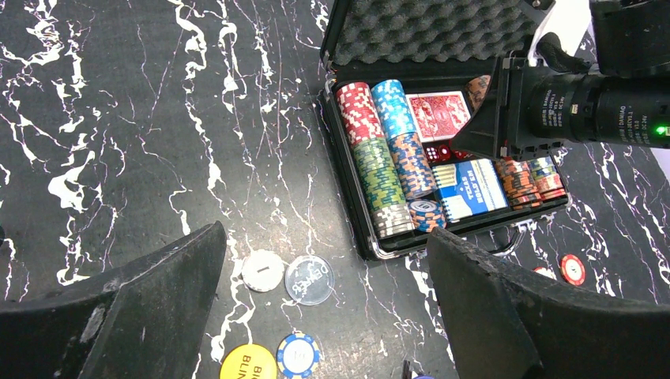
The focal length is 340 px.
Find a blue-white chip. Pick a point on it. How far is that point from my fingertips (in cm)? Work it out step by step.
Where the fingertips would meet: at (323, 233), depth ~ 14.9 cm
Blue-white chip: at (298, 355), depth ~ 31.6 cm
Ahead = object depth - fingertip depth = 31.6 - 14.9 = 16.7 cm
Right of the fingertips ~ -2.6 cm
Down from the fingertips ~ 13.4 cm
Straight-line distance = sqrt(ahead**2 + right**2 + down**2) = sqrt(16.7**2 + (-2.6)**2 + 13.4**2) = 21.6 cm
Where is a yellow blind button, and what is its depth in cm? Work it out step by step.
Location: (248, 365)
Edge pixels: (223, 361), (275, 361)
Size in the image = 275 - 223 = 52 px
Physical size ~ 4.6 cm
Distance from the camera = focal length * physical size / size in the image = 340 * 4.6 / 52 = 30.1 cm
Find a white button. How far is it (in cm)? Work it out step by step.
Location: (262, 271)
Edge pixels: (257, 292), (268, 250)
Size in the image = sqrt((268 - 257)**2 + (292 - 250)**2) = 43 px
Physical size ~ 3.9 cm
Distance from the camera = focal length * physical size / size in the image = 340 * 3.9 / 43 = 30.8 cm
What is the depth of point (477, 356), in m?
0.100
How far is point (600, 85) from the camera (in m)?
0.253
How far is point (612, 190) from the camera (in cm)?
52.4
